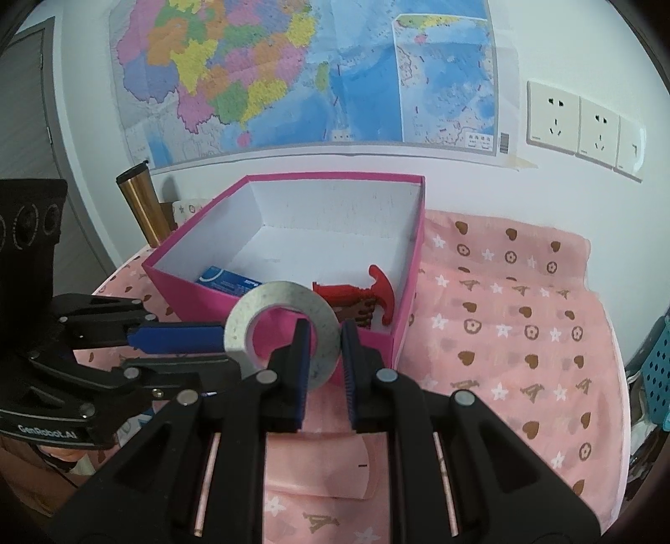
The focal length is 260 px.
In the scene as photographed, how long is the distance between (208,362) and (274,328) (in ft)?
0.327

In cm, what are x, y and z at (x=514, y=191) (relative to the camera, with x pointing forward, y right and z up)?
(28.0, 26.8, 9.9)

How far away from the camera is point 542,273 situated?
28.7 centimetres

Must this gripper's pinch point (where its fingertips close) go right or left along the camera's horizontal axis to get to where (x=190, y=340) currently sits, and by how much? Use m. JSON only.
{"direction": "left", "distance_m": 0.073}

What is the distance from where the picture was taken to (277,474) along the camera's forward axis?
0.153 metres

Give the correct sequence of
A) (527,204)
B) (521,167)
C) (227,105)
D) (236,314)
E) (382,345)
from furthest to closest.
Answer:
(227,105) > (527,204) > (521,167) > (382,345) > (236,314)

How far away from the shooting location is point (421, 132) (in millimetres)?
296

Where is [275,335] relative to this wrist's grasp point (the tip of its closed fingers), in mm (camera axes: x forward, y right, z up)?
(74, -41, -24)

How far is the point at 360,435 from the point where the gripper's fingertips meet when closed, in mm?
126

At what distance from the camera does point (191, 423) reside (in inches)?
2.14

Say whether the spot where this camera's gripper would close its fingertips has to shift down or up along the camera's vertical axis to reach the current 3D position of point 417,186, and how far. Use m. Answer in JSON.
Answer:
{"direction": "up", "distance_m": 0.136}

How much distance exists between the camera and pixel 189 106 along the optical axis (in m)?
0.404

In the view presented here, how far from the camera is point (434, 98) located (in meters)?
0.259

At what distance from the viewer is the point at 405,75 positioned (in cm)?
25.5

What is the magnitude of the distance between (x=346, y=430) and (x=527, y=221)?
0.365 meters

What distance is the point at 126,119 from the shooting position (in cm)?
49.8

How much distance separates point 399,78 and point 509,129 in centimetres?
15.9

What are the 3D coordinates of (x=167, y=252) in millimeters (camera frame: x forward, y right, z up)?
(290, -204, 13)

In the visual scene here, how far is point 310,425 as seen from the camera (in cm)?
19.6

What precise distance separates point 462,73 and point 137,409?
41.1cm

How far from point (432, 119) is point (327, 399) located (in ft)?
1.148

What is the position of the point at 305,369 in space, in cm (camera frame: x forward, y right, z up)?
(8.5, -0.7, -3.8)

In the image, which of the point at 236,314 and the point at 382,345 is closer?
the point at 236,314

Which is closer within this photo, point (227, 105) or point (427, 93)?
point (427, 93)

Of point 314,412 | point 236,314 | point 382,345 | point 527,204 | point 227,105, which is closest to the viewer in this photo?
point 236,314

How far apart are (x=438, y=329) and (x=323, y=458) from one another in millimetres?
175

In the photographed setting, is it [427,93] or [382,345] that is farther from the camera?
[427,93]
